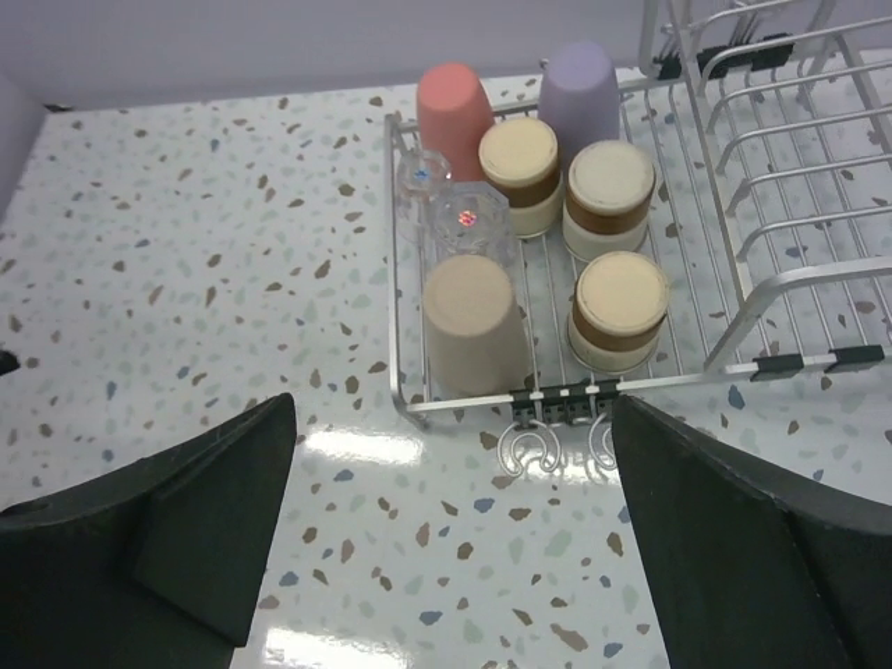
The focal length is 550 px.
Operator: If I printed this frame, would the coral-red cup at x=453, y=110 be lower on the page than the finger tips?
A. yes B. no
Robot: B.
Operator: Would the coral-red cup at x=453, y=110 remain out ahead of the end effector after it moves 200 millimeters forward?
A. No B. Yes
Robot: B.
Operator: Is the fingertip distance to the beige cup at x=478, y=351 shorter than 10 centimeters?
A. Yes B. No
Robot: B.
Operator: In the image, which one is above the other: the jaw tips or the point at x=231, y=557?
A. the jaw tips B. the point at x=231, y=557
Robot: A.
